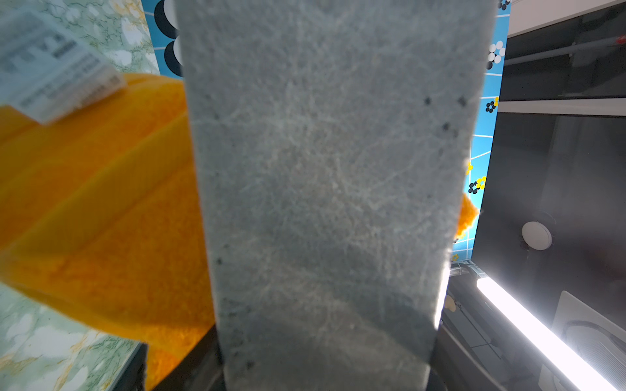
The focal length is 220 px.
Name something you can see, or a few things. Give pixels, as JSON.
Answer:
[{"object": "white label", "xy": [51, 61]}, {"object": "cloth", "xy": [95, 202]}]

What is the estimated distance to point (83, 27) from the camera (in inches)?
12.88

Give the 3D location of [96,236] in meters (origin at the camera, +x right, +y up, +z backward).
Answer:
(-0.071, -0.015, -0.069)

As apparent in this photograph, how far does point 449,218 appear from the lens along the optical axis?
0.187ft

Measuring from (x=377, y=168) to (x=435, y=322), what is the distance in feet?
0.166

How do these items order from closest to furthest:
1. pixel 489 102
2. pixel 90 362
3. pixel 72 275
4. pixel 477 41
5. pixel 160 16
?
pixel 477 41 < pixel 72 275 < pixel 90 362 < pixel 160 16 < pixel 489 102

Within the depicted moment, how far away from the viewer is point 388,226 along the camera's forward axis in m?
0.058

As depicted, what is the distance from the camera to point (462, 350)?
0.212ft

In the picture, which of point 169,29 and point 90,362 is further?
point 169,29

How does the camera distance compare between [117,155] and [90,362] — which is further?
[90,362]

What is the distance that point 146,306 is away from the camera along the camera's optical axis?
0.073 m

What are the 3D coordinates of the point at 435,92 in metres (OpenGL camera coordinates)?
(0.025, 0.019, -0.050)

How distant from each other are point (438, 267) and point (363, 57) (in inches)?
2.18

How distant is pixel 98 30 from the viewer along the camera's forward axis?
0.351 metres

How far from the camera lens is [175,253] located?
0.074 metres

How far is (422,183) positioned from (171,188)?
0.258ft

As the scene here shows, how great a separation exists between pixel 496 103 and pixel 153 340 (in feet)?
3.202

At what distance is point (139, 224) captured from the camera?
0.072 meters
